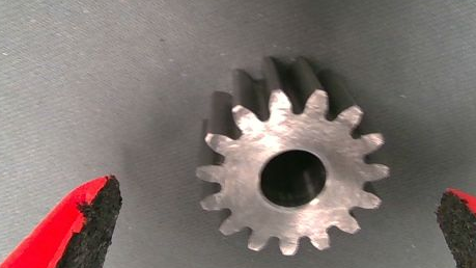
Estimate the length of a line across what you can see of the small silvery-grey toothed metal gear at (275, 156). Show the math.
True size ≈ 4.5 cm
Edges: (212, 101), (357, 229)
Size in the image = sqrt((357 - 212)^2 + (229 - 101)^2) = 193 px
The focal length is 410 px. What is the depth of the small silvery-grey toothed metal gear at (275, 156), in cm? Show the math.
Distance from the camera = focal length * true size / size in the image = 410 * 4.5 / 193 = 9.6 cm
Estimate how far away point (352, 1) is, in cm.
9.7
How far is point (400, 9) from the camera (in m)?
0.098
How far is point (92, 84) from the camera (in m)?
0.102
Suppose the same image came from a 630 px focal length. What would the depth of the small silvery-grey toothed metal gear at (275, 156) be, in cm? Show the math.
Distance from the camera = focal length * true size / size in the image = 630 * 4.5 / 193 = 14.7 cm
